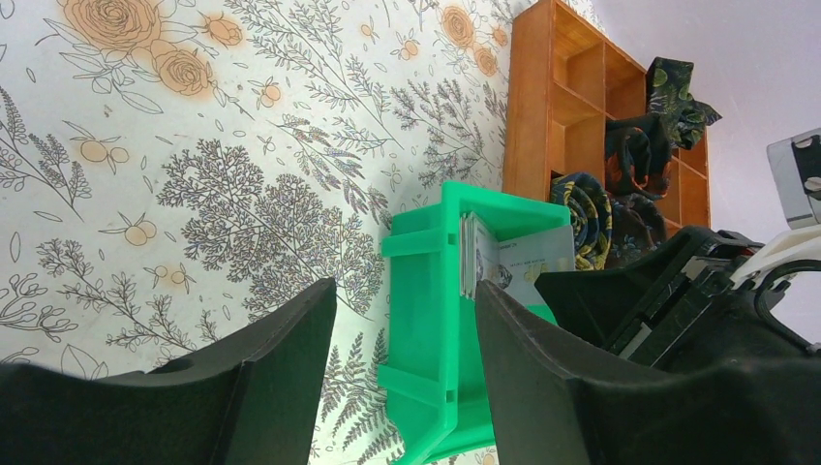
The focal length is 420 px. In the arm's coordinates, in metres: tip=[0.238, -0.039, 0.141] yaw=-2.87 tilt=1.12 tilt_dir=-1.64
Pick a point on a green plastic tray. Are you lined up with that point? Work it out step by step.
Green plastic tray: pixel (432, 375)
Going straight down, the gripper lands at: (285, 292)
Gap right in the picture ≈ 0.070 m
Gap up in the picture ≈ -0.048 m
Picture right, in the arm's axes = (cos(yaw), sin(yaw)) = (cos(-2.87), sin(-2.87)) = (-0.963, -0.268)
Picture up, in the arm's axes = (-sin(yaw), cos(yaw)) = (0.268, -0.963)
Move = gap right × picture right + gap up × picture up = 0.070 × (-0.963, -0.268) + (-0.048) × (0.268, -0.963) = (-0.080, 0.027) m
Target = tip + move = (0.238, -0.039) + (-0.080, 0.027) = (0.158, -0.012) m
Length of the move = √((-0.080)² + 0.027²) = 0.084 m
Lined up (within 0.02 m)? 0.084 ≥ 0.02, so no
